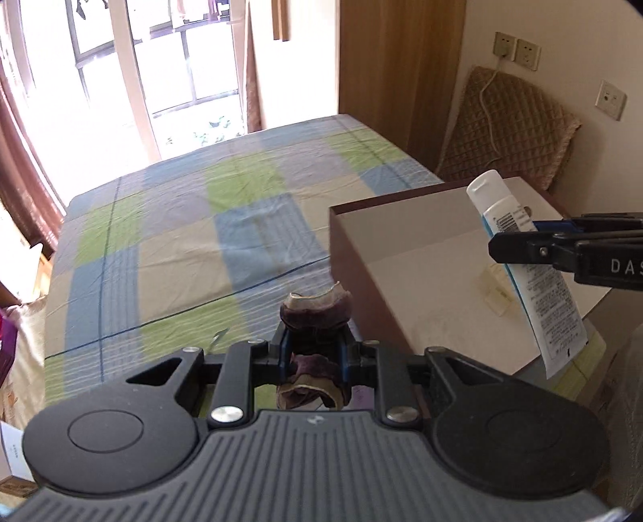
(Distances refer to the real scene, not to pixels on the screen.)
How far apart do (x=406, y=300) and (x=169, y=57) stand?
10.073ft

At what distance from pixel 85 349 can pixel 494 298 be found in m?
0.581

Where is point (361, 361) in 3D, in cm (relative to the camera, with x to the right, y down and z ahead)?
(1.6, 3.8, 10.2)

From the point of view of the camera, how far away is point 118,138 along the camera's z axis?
1.371 metres

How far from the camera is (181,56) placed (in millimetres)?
2225

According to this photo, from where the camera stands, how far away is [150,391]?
0.208 ft

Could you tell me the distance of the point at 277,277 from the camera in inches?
16.07

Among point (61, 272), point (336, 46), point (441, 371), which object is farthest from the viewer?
point (336, 46)

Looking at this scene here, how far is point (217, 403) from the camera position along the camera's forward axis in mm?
64

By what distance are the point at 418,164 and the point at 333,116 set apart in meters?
0.304

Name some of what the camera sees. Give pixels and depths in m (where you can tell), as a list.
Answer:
- white tube [544, 299]: 0.143 m
- brown curtain [18, 161]
- dark purple cloth scrunchie [317, 311]: 0.129 m
- open box [362, 257]
- bed [181, 224]: 0.484 m
- big window [161, 60]

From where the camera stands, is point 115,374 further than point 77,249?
No

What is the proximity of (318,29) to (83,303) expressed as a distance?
864 mm

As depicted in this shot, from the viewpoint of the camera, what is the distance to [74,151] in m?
1.266

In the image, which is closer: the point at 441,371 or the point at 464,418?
the point at 464,418

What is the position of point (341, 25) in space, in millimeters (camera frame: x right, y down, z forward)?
(67, -583, 588)

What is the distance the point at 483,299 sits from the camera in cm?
36.6

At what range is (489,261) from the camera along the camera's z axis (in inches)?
16.25
